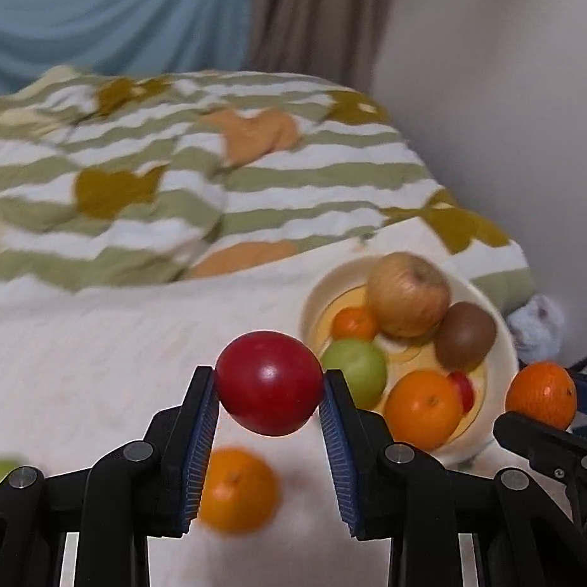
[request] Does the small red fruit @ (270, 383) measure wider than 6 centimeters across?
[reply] No
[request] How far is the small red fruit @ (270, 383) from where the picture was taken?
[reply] Around 10.4 centimeters
